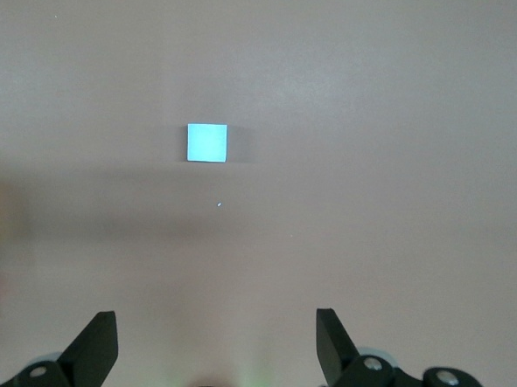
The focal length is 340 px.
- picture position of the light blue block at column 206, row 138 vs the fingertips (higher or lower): Higher.
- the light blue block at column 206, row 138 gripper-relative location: 36 mm to the left; 101 mm up; 385 mm forward.
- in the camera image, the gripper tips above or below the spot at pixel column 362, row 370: Above.
